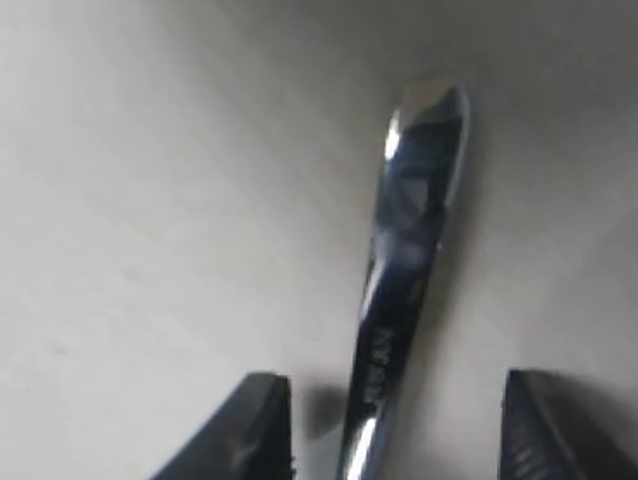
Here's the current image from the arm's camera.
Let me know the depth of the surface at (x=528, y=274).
around 11.3 centimeters
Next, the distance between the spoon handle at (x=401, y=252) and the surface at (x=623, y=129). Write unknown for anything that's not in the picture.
around 3.3 centimeters
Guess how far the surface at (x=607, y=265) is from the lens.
around 11.0 centimeters
